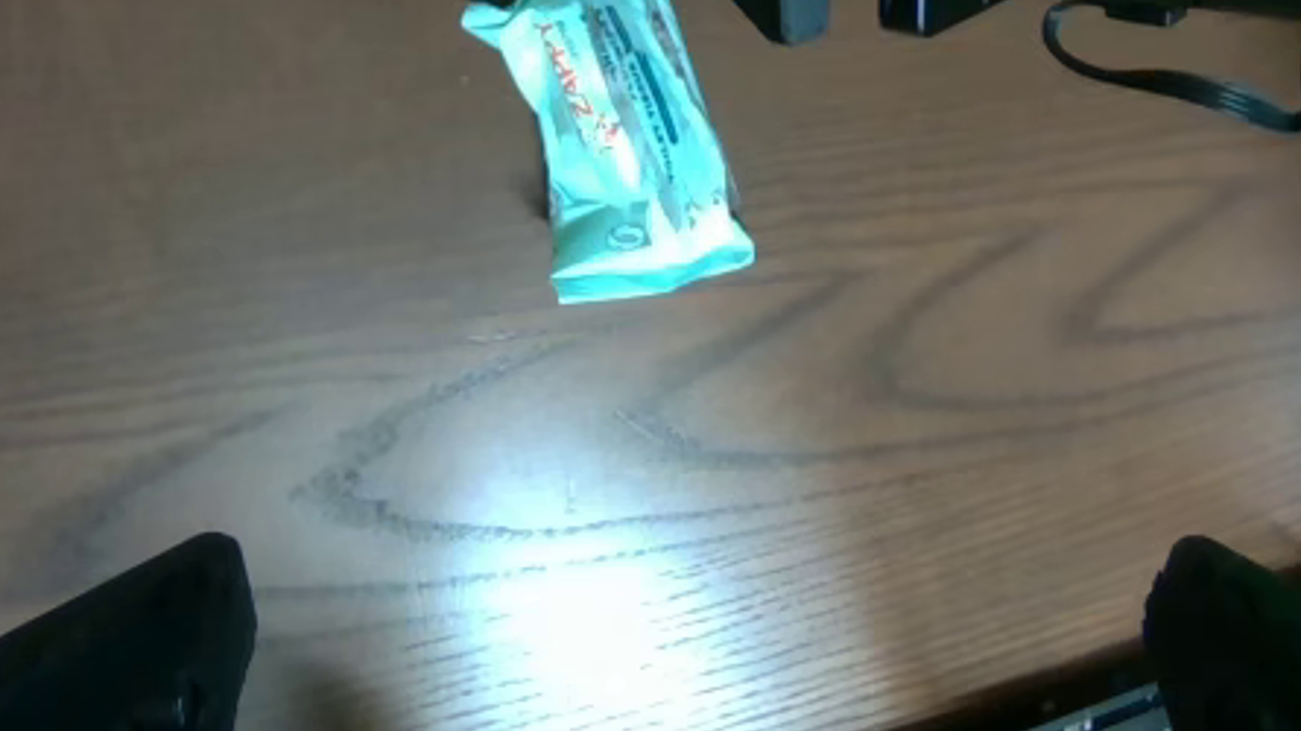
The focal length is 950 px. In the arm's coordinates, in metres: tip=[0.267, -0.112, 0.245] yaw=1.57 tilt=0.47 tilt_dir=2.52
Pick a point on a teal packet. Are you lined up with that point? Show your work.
Teal packet: at (586, 36)
Where the gripper would land: (489, 289)
Error right in the picture ~ 0.027 m
Error up in the picture ~ 0.085 m
Picture right, in the arm's axes = (cos(yaw), sin(yaw)) = (cos(1.57), sin(1.57)) = (0.001, 1.000)
Picture up, in the arm's axes = (-sin(yaw), cos(yaw)) = (-1.000, 0.001)
Move = error right * picture right + error up * picture up = 0.027 * (0.001, 1.000) + 0.085 * (-1.000, 0.001) = (-0.085, 0.027) m
Target = tip + move = (0.267, -0.112) + (-0.085, 0.027) = (0.182, -0.085) m
Distance to move = sqrt((-0.085)**2 + 0.027**2) = 0.089 m
Lined up (within 0.02 m)? 0.089 >= 0.02, so no
